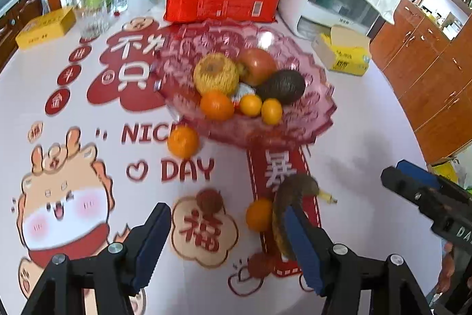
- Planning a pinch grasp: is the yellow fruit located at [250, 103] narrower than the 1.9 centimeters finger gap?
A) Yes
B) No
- B
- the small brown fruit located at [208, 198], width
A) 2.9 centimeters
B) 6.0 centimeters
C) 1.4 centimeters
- A
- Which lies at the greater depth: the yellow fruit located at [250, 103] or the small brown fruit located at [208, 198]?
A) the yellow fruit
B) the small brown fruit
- A
